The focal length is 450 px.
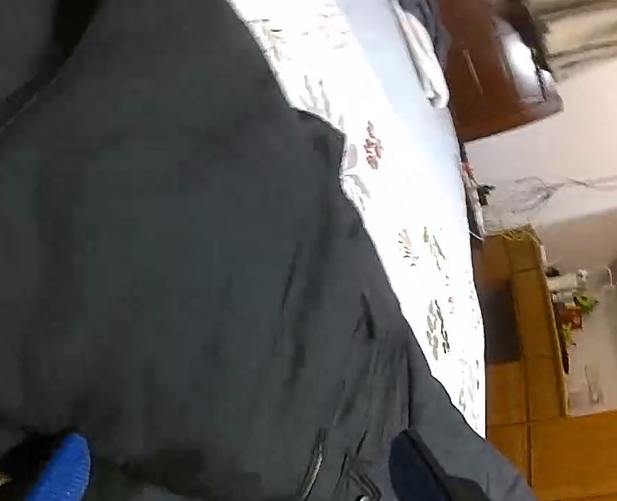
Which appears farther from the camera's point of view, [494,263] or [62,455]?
[494,263]

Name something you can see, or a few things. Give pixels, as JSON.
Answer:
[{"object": "pants", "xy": [128, 224]}]

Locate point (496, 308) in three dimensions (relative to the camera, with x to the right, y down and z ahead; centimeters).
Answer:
(104.9, 28.4, 229.4)

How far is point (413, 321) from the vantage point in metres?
0.491

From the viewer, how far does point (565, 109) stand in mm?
1954

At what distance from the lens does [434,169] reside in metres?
1.020

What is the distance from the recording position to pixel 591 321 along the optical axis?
254.8 centimetres

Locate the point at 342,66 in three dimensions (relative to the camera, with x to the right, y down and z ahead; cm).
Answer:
(5.6, -26.6, 60.2)

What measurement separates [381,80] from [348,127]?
0.321 metres

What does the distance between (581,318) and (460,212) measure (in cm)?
199.6

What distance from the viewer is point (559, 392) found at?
1.782 m

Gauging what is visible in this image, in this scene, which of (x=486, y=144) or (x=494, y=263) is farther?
(x=494, y=263)

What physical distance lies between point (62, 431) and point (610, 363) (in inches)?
118.90

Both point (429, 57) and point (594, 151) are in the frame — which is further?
point (594, 151)

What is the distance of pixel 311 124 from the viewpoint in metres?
0.232

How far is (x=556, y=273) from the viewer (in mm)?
2572

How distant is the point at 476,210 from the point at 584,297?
1.182m

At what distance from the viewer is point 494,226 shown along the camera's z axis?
8.387ft
